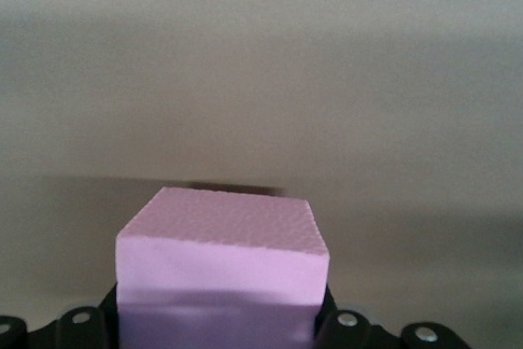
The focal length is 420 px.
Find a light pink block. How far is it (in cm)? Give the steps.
Location: (223, 269)
Endpoints: (117, 288), (324, 288)
Span in pixels = 324 − 117 = 207 px
True span ≈ 5.6 cm
Distance = focal length × true span ÷ span in pixels = 420 × 5.6 ÷ 207 = 11.4 cm
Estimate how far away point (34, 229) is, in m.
0.186
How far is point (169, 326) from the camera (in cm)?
11.3
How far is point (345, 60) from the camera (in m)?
0.167
